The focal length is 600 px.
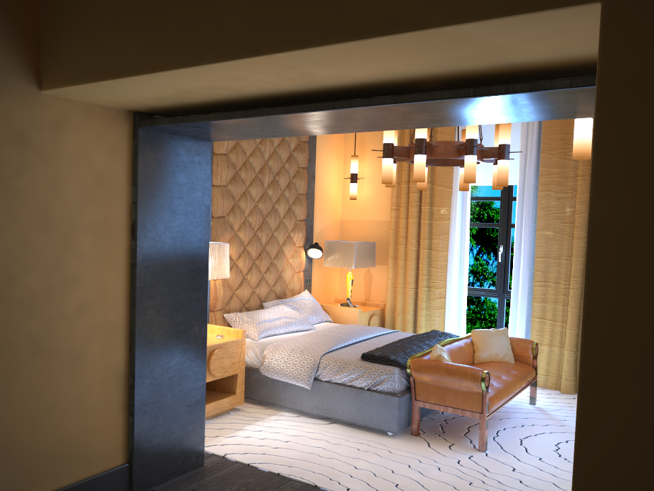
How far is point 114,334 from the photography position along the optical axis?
332 cm

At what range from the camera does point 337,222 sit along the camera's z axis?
7.54 metres

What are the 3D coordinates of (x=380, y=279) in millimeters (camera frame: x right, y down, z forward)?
(661, 422, 7313)

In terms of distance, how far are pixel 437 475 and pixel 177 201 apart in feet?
7.87

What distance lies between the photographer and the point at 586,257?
1.59 meters

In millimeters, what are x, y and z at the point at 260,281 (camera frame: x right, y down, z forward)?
(-691, 371, 6177)

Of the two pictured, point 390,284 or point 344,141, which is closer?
point 390,284

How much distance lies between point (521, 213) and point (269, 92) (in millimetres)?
4258

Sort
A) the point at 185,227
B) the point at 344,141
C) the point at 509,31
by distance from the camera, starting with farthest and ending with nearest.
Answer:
the point at 344,141
the point at 185,227
the point at 509,31

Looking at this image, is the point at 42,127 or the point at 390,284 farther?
the point at 390,284

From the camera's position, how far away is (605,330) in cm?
156

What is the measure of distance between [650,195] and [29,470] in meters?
2.96

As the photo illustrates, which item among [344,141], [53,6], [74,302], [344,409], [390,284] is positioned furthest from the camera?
[344,141]

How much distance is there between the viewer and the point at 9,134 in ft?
9.13

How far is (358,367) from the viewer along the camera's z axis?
4.69 m

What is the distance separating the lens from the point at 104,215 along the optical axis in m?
3.23

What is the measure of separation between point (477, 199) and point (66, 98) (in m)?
4.94

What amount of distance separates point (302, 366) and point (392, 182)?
167 centimetres

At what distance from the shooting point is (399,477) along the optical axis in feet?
12.4

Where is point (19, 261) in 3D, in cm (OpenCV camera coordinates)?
(-146, 8, 285)

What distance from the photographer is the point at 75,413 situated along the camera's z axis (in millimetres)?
3127

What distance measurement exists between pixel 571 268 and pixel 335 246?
2517mm

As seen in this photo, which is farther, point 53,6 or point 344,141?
point 344,141
